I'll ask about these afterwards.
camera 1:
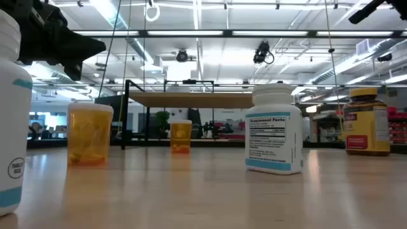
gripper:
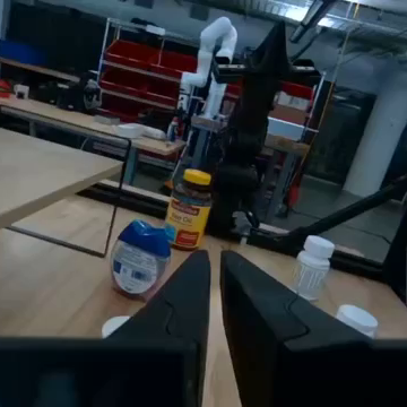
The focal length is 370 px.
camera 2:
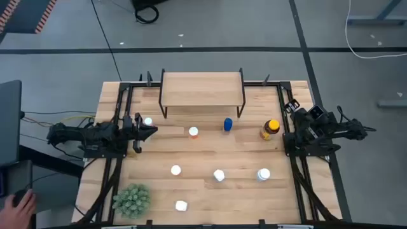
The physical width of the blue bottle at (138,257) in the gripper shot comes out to 6.8 centimeters.
